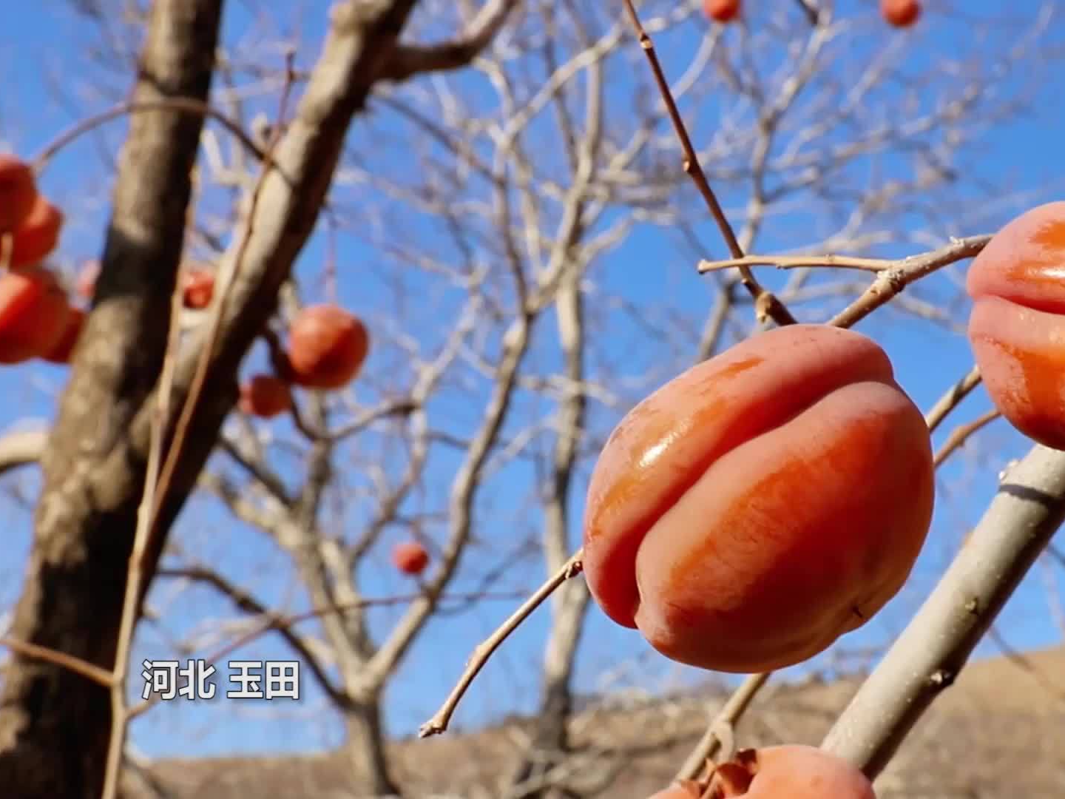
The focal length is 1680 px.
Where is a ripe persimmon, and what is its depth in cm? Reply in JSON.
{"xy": [762, 501], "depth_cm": 31.3}
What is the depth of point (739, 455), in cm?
32.2
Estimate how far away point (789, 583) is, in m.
0.311
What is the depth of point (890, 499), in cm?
31.9
